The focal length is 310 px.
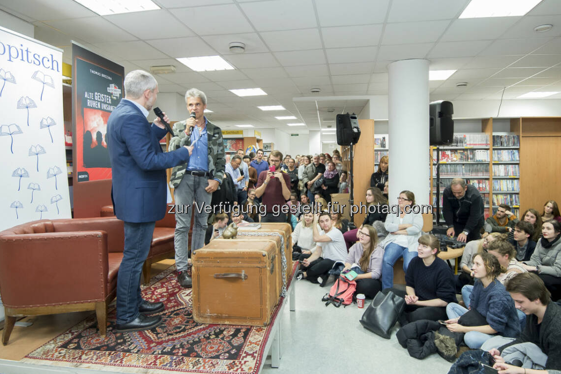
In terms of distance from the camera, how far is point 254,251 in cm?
199

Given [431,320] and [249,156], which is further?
[249,156]

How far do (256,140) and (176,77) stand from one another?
788cm

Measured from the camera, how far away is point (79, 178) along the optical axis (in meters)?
3.72

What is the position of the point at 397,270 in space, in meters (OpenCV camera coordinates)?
(1.44, 1.02, 3.81)

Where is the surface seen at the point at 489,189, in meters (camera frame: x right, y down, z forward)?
(4.67, 0.05, 6.62)

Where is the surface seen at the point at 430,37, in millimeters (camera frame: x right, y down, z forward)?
(1976, -1963, 3874)

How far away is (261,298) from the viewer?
2.02m

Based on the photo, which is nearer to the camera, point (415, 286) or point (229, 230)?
point (229, 230)

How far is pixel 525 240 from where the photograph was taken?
363 cm

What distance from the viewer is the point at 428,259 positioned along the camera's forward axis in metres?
2.92

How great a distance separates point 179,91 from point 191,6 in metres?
4.17

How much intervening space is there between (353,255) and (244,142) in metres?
10.0

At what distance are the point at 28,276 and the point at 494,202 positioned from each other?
784cm

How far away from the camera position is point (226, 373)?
1626 mm

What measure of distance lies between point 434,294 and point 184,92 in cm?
651

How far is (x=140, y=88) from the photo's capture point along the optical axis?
1.98 meters

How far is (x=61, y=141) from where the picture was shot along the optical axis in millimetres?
2944

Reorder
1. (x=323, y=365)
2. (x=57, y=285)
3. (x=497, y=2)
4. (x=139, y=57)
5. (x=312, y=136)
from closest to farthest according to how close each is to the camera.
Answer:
(x=57, y=285), (x=323, y=365), (x=497, y=2), (x=139, y=57), (x=312, y=136)

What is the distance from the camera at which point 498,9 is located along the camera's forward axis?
311 cm

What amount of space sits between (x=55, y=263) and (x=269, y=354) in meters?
1.67

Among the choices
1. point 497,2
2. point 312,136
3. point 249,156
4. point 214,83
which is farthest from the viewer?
point 312,136

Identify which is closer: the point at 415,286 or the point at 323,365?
the point at 323,365
